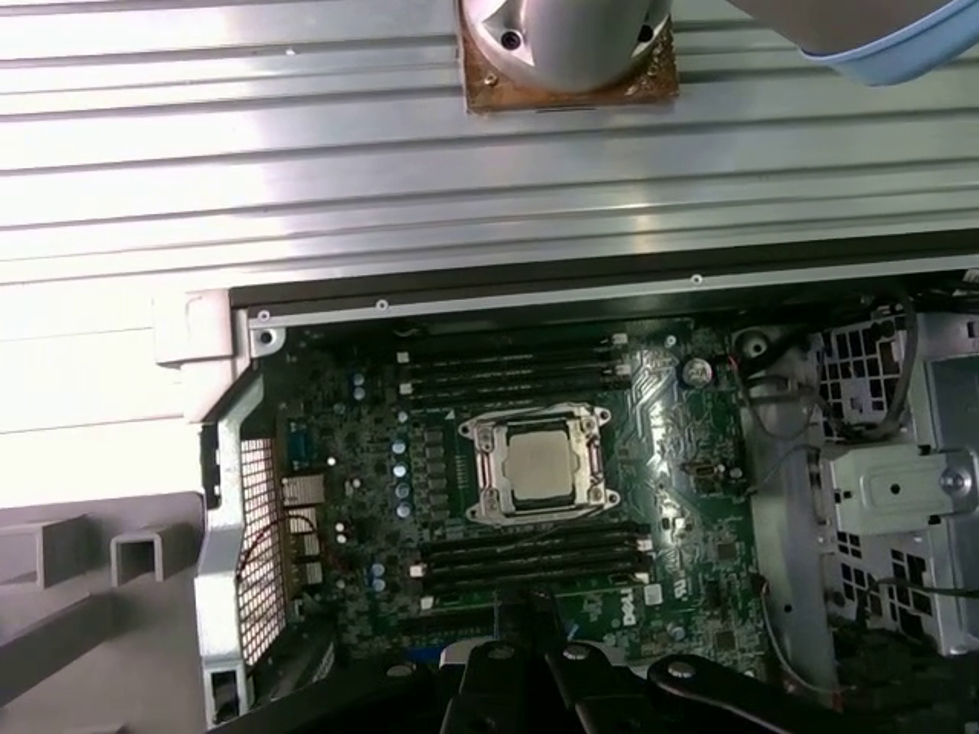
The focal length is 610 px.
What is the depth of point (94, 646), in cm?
37.4
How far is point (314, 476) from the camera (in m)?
0.36
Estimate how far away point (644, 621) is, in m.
0.40
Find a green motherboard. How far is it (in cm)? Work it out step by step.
Position in the image: (562, 459)
Edges: (308, 507), (745, 497)
Size in the image = √((745 - 308)² + (507 - 497)²) = 437 px
True size ≈ 28.6 cm
Distance from the camera = focal length × true size / size in the image = 610 × 28.6 / 437 = 39.9 cm
